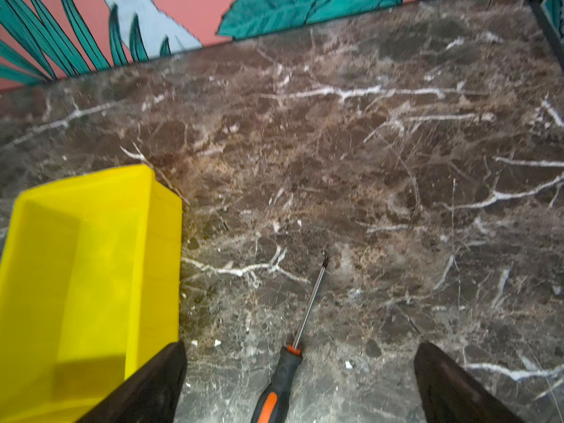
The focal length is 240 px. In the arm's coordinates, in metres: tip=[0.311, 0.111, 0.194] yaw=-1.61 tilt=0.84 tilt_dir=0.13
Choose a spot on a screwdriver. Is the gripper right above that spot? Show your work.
Screwdriver: pixel (271, 407)
Where the gripper would land: (326, 327)
Error right in the picture ≈ -0.054 m
Error up in the picture ≈ -0.064 m
Picture right, in the arm's axes = (cos(yaw), sin(yaw)) = (cos(-1.61), sin(-1.61)) = (-0.039, -0.999)
Picture up, in the arm's axes = (-sin(yaw), cos(yaw)) = (0.999, -0.039)
Move = error right × picture right + error up × picture up = -0.054 × (-0.039, -0.999) + (-0.064) × (0.999, -0.039) = (-0.062, 0.056) m
New position = tip + move = (0.311, 0.111) + (-0.062, 0.056) = (0.249, 0.167) m
Distance to move = √((-0.062)² + 0.056²) = 0.084 m
Lined up (within 0.02 m)? 0.084 ≥ 0.02, so no
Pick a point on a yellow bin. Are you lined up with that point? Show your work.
Yellow bin: pixel (81, 318)
Where the gripper would land: (326, 327)
Error right in the picture ≈ -0.311 m
Error up in the picture ≈ 0.009 m
Picture right, in the arm's axes = (cos(yaw), sin(yaw)) = (cos(-1.61), sin(-1.61)) = (-0.039, -0.999)
Picture up, in the arm's axes = (-sin(yaw), cos(yaw)) = (0.999, -0.039)
Move = error right × picture right + error up × picture up = -0.311 × (-0.039, -0.999) + 0.009 × (0.999, -0.039) = (0.021, 0.310) m
New position = tip + move = (0.311, 0.111) + (0.021, 0.310) = (0.332, 0.421) m
Distance to move = √(0.021² + 0.310²) = 0.311 m
Lined up (within 0.02 m)? 0.311 ≥ 0.02, so no
